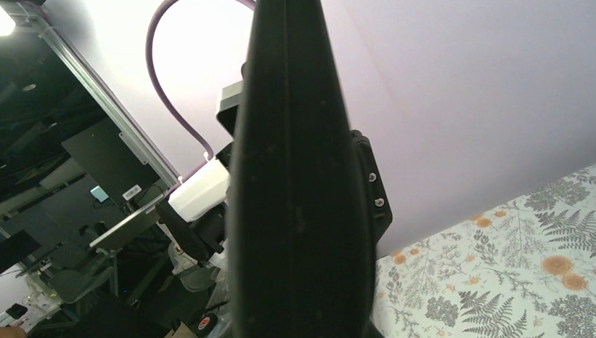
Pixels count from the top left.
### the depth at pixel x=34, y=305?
About 255.4 cm.

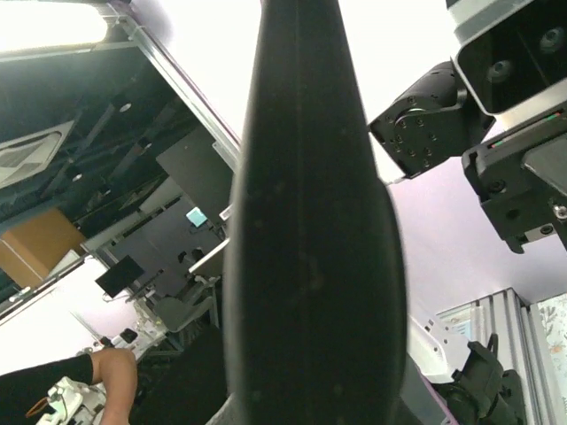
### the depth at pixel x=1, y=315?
About 361.9 cm.

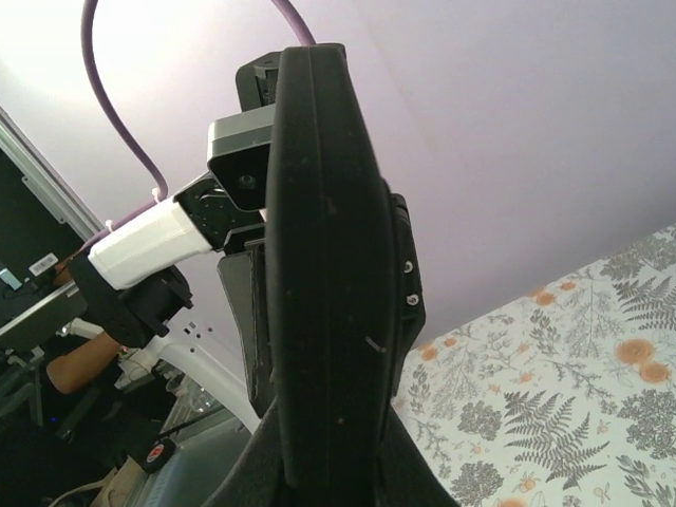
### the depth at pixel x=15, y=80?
About 71.0 cm.

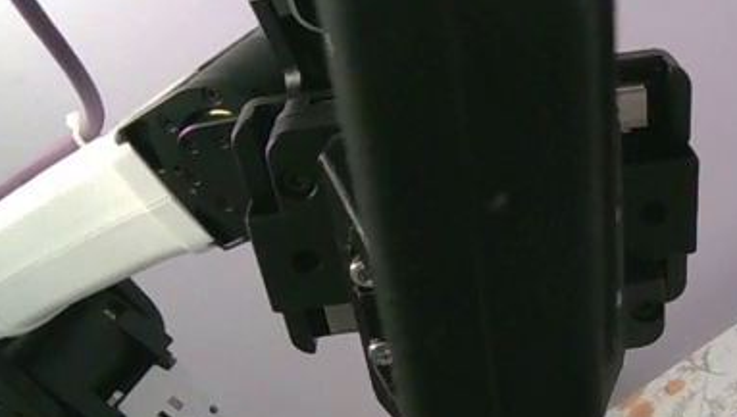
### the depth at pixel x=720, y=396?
About 63.4 cm.

